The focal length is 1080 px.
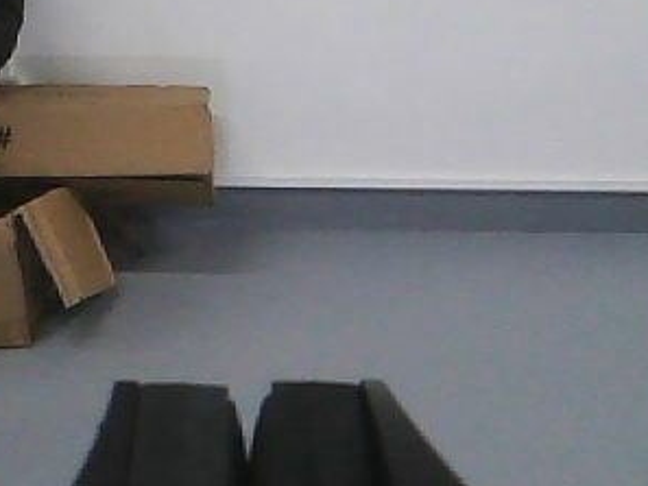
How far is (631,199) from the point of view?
2414mm

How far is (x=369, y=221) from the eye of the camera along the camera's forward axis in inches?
95.01

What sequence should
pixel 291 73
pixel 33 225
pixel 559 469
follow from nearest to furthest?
1. pixel 559 469
2. pixel 33 225
3. pixel 291 73

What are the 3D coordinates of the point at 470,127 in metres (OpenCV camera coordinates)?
(0.313, -0.250, 2.340)

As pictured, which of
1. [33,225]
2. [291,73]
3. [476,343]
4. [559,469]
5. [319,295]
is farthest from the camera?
[291,73]

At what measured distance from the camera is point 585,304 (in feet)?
6.985

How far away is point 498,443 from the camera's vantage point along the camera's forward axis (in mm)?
1695

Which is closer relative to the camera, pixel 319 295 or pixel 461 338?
pixel 461 338

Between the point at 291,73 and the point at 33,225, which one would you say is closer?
the point at 33,225

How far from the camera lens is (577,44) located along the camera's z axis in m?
2.275

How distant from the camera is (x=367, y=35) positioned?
224.7 cm

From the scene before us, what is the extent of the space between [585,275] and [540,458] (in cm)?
67.2

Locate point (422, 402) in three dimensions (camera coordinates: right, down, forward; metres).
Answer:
(0.156, 0.254, 1.770)

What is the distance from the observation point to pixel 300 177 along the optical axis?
93.24 inches

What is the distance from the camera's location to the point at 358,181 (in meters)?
2.373

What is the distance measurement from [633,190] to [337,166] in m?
0.643

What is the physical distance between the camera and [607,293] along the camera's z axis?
2.181m

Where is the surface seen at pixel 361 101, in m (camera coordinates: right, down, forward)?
(0.079, -0.304, 2.307)

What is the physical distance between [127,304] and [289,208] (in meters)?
0.483

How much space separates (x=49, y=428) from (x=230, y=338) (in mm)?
397

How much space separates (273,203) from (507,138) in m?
0.524

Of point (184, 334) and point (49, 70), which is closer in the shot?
point (184, 334)

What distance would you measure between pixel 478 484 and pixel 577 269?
0.907m
